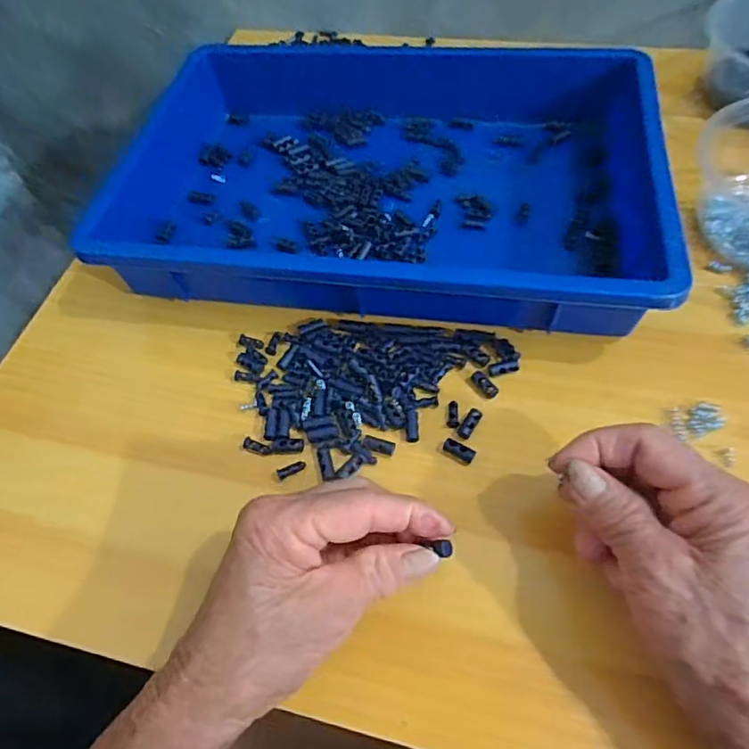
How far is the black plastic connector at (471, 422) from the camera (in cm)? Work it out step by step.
Edge pixels: (477, 409), (459, 438)
True size ≈ 2.0 cm
Apparent size = √((477 − 459)² + (438 − 409)²) = 34 px
Focal length ≈ 540 px
Depth = focal length × true size / apparent size = 540 × 2.0 / 34 = 31.8 cm
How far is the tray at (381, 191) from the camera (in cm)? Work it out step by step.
Edge pixels: (73, 233), (688, 249)
True size ≈ 45.1 cm
Apparent size = √((688 − 73)² + (249 − 233)²) = 615 px
Depth = focal length × true size / apparent size = 540 × 45.1 / 615 = 39.6 cm
